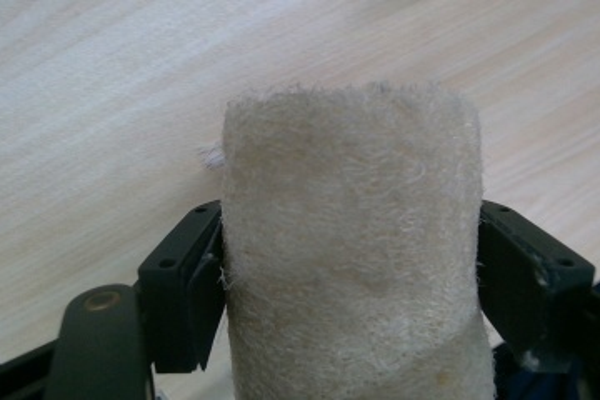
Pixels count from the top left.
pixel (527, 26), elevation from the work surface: 0 inches
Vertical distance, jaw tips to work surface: 2 inches
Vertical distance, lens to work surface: 6 inches
